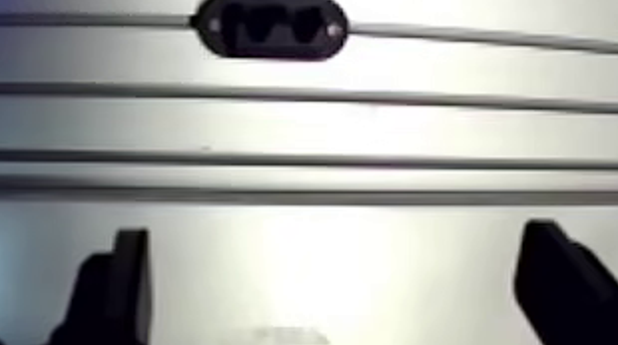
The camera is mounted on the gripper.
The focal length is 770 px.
How far away from the viewer does the black fixture located at <274, 26> sit? I need it in cm. Number only.
Answer:
50.5
Which is farther out, pixel <431, 326> or pixel <42, 28>?
Answer:
pixel <431, 326>
How far do you reckon the slotted table located at <220, 202> is from pixel <42, 28>? I need it in cm. Number only.
Answer:
17.7
Tell me the distance from the viewpoint to pixel <198, 134>. I need it in cm. Number only.
Answer:
54.3
How distant is pixel <493, 198> from the black fixture located at <274, 26>? I need it in cm. Number only.
Answer:
23.1
Is the camera closer to pixel <493, 198> than to pixel <14, 42>? Reply YES or NO.
Answer:
NO
